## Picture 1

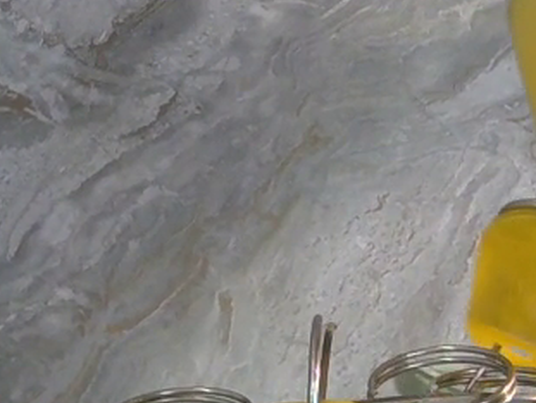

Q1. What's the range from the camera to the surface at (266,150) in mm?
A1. Roughly 339 mm.

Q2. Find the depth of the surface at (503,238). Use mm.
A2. Roughly 103 mm.

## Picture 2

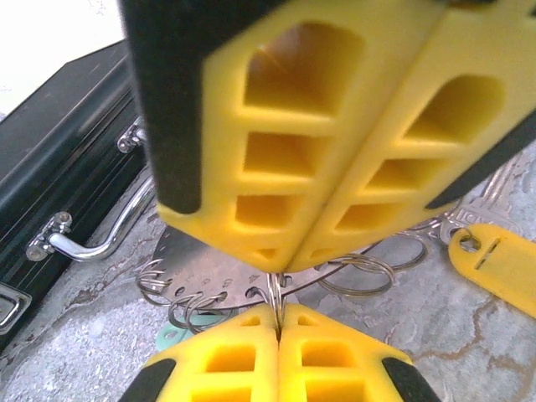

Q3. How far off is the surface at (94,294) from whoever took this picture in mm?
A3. Roughly 202 mm.

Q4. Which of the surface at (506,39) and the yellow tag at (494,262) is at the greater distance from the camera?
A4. The yellow tag at (494,262).

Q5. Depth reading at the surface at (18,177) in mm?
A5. Roughly 205 mm.

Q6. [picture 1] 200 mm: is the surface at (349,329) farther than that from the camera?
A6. Yes.

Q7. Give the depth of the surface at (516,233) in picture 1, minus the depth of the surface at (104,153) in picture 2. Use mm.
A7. -141 mm.

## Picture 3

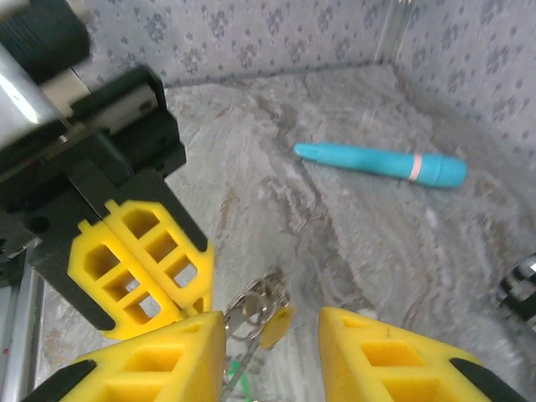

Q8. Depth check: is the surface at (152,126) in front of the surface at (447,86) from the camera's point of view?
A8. Yes.

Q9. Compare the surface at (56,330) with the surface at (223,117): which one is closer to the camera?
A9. The surface at (56,330).

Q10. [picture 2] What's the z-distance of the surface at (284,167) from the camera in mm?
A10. Roughly 43 mm.

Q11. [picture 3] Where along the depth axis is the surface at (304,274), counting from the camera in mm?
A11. Roughly 351 mm.

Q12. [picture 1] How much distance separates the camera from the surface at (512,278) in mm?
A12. Roughly 106 mm.

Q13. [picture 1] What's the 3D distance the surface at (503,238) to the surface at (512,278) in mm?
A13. Roughly 7 mm.

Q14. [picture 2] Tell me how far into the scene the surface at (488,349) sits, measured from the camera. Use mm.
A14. Roughly 98 mm.

